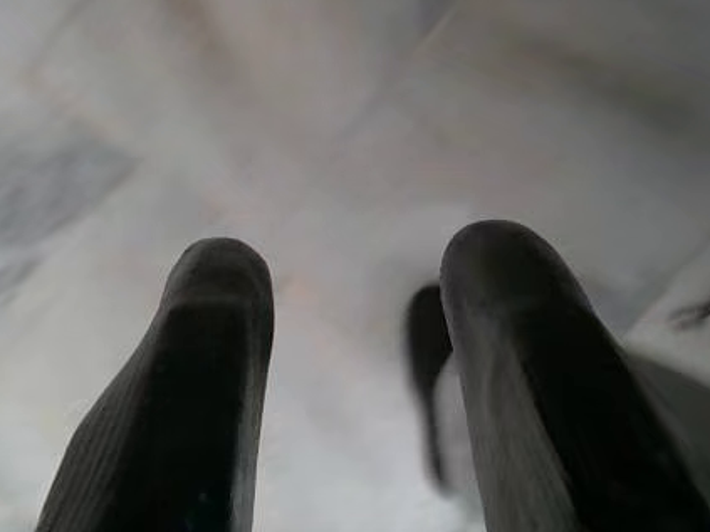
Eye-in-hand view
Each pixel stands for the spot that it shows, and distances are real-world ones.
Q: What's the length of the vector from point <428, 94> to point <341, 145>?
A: Around 0.092 m
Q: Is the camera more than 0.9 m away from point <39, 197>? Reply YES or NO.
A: NO
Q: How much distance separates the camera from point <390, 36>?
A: Around 0.619 m
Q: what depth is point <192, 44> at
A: Around 0.619 m
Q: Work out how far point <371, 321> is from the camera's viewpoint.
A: Around 0.636 m
